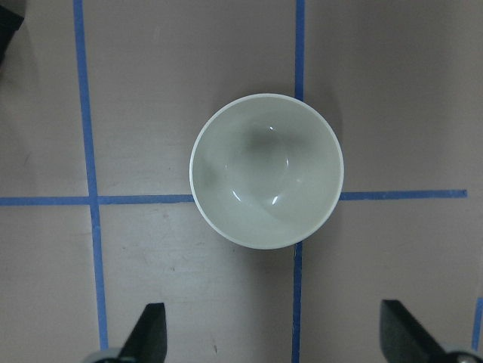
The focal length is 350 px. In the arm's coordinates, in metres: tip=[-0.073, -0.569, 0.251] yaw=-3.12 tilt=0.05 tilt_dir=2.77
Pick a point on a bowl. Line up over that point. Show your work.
Bowl: at (267, 162)
Going straight down, the gripper lands at: (244, 202)
Offset right in the picture ≈ 0.028 m
Offset up in the picture ≈ 0.046 m
Picture right, in the arm's axes = (cos(yaw), sin(yaw)) = (cos(-3.12), sin(-3.12)) = (-1.000, -0.022)
Picture up, in the arm's axes = (-sin(yaw), cos(yaw)) = (0.022, -1.000)
Move = offset right × picture right + offset up × picture up = 0.028 × (-1.000, -0.022) + 0.046 × (0.022, -1.000) = (-0.027, -0.047) m
New position = tip + move = (-0.073, -0.569) + (-0.027, -0.047) = (-0.100, -0.616) m
Distance to move = √((-0.027)² + (-0.047)²) = 0.054 m
Lined up to begin with (within 0.02 m)? 0.054 ≥ 0.02, so no
